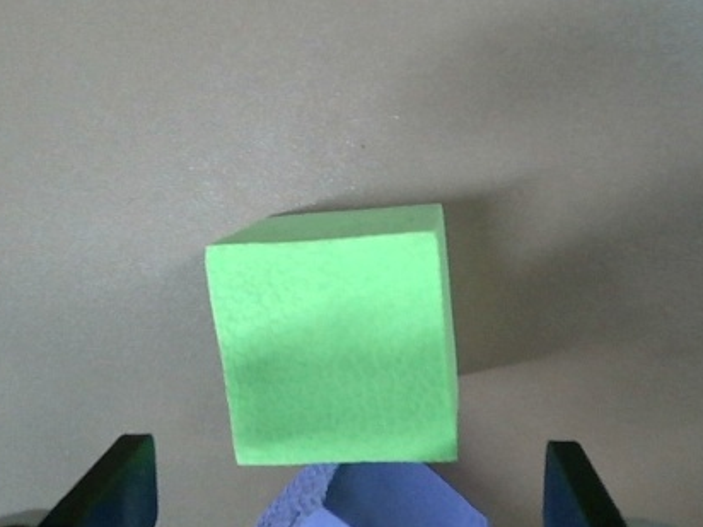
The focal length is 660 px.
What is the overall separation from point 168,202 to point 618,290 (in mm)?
154

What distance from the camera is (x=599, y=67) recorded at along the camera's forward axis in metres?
0.197

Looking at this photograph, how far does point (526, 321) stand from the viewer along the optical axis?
0.218 m

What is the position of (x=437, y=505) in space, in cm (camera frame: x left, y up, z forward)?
(-2.8, -7.8, 21.6)

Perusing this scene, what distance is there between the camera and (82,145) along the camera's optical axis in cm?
23.2

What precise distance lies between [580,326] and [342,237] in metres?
0.097

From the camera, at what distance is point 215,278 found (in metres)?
0.174

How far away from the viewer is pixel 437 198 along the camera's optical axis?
0.705 ft

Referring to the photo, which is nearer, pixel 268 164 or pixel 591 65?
pixel 591 65

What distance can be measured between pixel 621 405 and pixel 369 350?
10.2 centimetres

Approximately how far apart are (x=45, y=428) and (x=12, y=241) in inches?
2.82

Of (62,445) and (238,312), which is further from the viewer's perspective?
(62,445)

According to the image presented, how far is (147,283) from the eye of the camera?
239 millimetres

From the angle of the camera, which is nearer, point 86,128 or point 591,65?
point 591,65

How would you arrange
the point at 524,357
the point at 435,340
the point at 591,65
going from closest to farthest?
the point at 435,340, the point at 591,65, the point at 524,357

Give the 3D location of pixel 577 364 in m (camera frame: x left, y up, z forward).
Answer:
(-0.075, -0.033, 0.218)

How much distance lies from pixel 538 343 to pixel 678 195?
0.065 metres

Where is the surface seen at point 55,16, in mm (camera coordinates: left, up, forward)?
(100, 84, 224)

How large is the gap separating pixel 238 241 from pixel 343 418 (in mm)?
54

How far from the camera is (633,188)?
203 millimetres

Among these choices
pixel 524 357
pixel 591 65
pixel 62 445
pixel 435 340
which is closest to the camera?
pixel 435 340

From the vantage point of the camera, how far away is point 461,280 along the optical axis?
8.62 inches

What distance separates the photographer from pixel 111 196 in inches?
9.22
